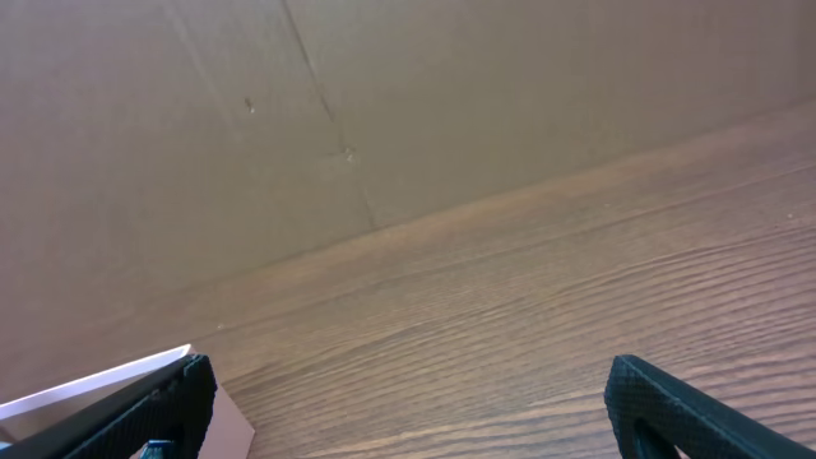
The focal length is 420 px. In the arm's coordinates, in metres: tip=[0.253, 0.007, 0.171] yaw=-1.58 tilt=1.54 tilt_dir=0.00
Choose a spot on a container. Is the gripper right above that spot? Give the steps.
Container: pixel (96, 381)
Going straight down, the gripper lands: below the image
Error right in the image ≈ -0.293 m
Error up in the image ≈ 0.166 m
Image right, in the arm's axes = (cos(yaw), sin(yaw)) = (cos(-1.58), sin(-1.58)) = (-0.009, -1.000)
Image up, in the arm's axes = (-sin(yaw), cos(yaw)) = (1.000, -0.009)
Move = error right × image right + error up × image up = -0.293 × (-0.009, -1.000) + 0.166 × (1.000, -0.009) = (0.169, 0.292) m
Target = tip + move = (0.253, 0.007) + (0.169, 0.292) = (0.422, 0.299) m
Distance to move = √(0.169² + 0.292²) = 0.337 m
Lined up (within 0.02 m)? 0.337 ≥ 0.02, so no
